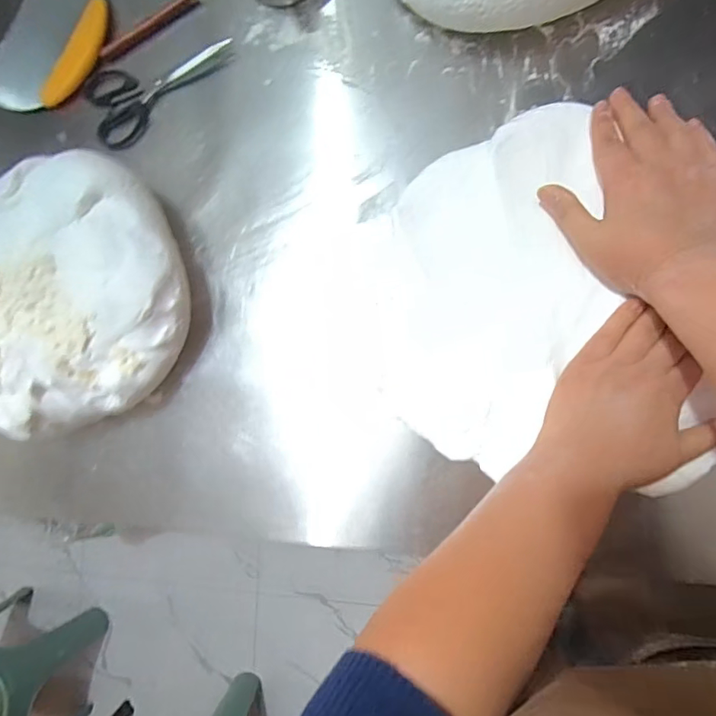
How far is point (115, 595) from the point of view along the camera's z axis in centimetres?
129.9

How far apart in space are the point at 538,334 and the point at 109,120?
44.4 centimetres

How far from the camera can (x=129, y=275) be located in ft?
1.210

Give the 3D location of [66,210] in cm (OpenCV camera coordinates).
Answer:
(-23.0, -11.6, 36.9)

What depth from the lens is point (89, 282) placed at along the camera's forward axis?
368mm

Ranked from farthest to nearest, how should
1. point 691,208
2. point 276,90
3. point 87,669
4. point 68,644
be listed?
point 87,669, point 68,644, point 276,90, point 691,208

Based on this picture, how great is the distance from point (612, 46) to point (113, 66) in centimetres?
45.2

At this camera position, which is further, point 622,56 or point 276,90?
point 276,90

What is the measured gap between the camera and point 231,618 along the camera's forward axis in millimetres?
1255

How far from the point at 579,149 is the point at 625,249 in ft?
0.308

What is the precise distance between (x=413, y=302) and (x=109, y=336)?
0.822 ft

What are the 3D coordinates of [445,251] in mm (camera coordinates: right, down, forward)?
(70, -86, 377)

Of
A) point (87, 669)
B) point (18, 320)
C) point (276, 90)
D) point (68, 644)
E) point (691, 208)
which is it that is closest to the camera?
point (691, 208)

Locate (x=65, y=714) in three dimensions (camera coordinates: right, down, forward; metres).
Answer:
(-0.756, 0.921, 1.212)

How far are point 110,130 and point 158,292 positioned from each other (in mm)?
201

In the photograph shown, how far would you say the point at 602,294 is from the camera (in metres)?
0.346

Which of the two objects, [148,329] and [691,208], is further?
[148,329]

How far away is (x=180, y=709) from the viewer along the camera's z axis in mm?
1282

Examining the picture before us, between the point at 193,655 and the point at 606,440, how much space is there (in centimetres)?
136.2

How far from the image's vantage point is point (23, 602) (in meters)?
1.375

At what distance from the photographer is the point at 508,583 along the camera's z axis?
0.255 meters

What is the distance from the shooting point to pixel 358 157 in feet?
1.351

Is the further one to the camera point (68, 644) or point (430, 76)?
point (68, 644)
